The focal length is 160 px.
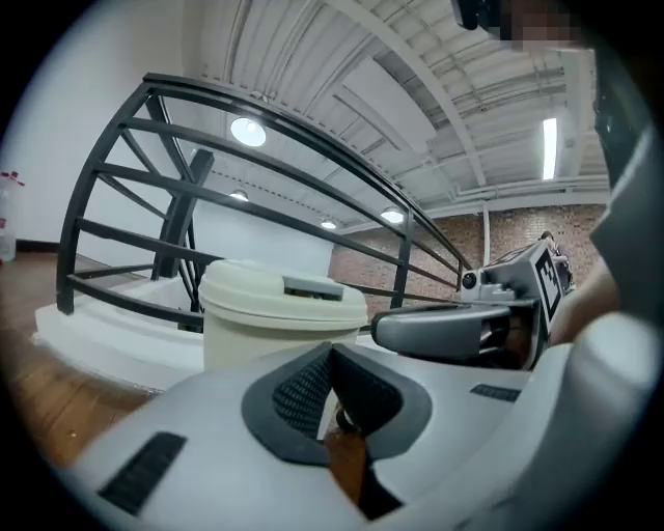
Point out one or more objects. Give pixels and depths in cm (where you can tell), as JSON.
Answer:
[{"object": "black railing", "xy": [173, 220]}, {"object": "bin", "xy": [244, 348], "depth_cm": 13.1}]

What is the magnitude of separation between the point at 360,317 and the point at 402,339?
0.120 metres

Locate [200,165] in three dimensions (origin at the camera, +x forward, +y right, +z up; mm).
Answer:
(1119, -1295, 971)

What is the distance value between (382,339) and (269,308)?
98mm

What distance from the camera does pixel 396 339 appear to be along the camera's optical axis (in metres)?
0.083

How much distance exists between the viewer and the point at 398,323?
83 mm

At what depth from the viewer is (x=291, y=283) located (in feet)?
0.491

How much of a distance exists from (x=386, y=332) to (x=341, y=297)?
0.309 feet

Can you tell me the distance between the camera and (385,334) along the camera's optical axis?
0.087 meters

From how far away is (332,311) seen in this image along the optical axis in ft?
0.537

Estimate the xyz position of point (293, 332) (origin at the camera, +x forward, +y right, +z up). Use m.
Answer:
(0.145, -0.039, -0.068)

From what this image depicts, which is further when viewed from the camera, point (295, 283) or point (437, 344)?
point (295, 283)

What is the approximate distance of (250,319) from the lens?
0.406 feet

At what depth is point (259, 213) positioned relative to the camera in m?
0.485

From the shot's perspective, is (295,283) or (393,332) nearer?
(393,332)

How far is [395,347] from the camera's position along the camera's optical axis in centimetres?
8.3

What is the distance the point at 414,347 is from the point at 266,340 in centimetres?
12.8
